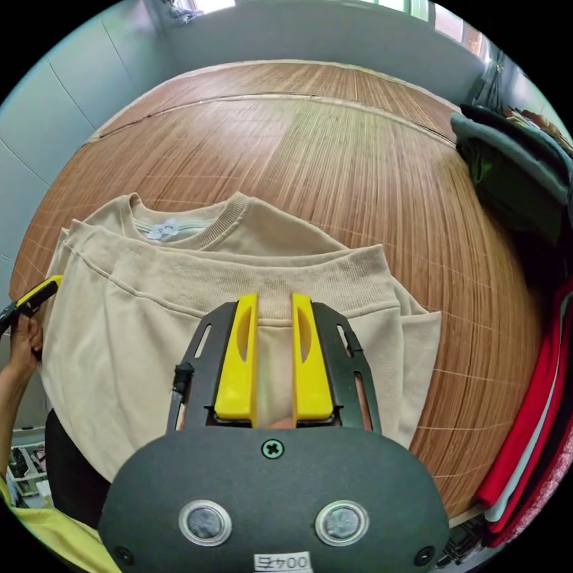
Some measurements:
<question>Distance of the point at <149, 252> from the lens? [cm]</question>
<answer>20.1 cm</answer>
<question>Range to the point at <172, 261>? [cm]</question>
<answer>19.3 cm</answer>
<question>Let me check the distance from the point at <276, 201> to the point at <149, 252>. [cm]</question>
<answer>18.1 cm</answer>
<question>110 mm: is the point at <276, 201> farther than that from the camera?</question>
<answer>yes</answer>
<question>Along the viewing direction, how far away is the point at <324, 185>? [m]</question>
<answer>0.253 m</answer>
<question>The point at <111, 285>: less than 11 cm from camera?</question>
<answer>no</answer>
